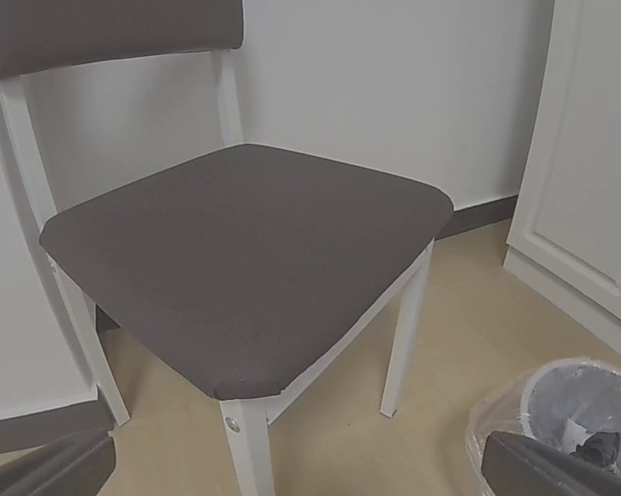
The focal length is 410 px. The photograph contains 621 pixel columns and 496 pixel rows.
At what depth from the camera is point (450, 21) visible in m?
0.885

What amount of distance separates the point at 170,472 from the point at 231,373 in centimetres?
49.6

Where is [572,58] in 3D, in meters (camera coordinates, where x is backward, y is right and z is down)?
(-0.747, 0.582, -0.414)

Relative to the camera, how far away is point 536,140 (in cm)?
90.5

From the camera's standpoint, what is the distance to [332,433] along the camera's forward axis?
68.2 cm

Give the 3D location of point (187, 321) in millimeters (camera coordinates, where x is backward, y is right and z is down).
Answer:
(-283, -89, 54)

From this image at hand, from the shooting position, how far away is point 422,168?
3.534ft

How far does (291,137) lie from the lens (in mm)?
865

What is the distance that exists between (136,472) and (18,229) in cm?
44.0

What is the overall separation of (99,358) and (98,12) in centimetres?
49.6

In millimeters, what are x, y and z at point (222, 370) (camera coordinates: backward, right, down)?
(-249, -56, 79)

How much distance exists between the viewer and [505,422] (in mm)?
454

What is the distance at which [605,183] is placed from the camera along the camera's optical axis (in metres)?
0.762

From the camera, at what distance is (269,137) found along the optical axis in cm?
84.1

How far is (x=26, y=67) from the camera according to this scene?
0.359m

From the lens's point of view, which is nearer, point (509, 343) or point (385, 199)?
point (385, 199)

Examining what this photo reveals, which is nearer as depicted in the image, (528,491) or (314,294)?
(528,491)

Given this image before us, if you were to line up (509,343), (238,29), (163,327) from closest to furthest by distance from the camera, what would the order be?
(163,327) < (238,29) < (509,343)

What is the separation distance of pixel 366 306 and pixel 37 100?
0.662 meters

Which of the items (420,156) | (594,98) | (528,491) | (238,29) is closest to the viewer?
(528,491)

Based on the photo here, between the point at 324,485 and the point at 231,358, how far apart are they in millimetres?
467

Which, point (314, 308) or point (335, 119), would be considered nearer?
point (314, 308)

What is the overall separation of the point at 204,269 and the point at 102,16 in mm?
339
